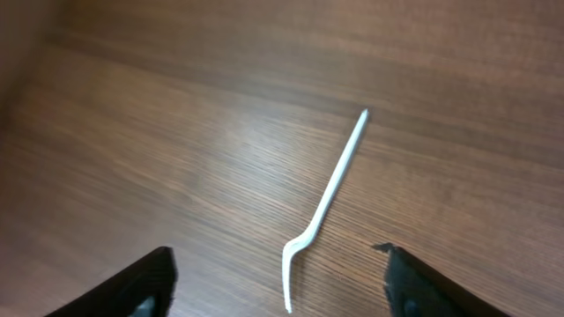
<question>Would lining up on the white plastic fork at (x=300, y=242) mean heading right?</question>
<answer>yes</answer>
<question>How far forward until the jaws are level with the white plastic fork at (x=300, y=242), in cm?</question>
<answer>The white plastic fork at (x=300, y=242): 10.9 cm.</answer>
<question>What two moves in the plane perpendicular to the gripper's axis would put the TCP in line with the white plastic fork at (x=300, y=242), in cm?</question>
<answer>The gripper should go 1.6 cm to the right and 9.2 cm down.</answer>
